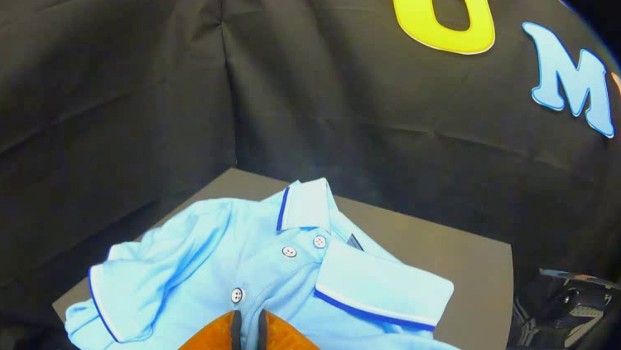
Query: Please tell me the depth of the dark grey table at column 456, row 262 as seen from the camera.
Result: 232 mm
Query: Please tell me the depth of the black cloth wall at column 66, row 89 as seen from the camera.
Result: 392 mm
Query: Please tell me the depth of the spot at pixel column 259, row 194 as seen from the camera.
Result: 344 mm
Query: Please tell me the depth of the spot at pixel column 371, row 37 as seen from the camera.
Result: 623 mm
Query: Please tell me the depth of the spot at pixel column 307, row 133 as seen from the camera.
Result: 797 mm
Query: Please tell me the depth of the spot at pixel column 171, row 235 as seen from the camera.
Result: 204 mm
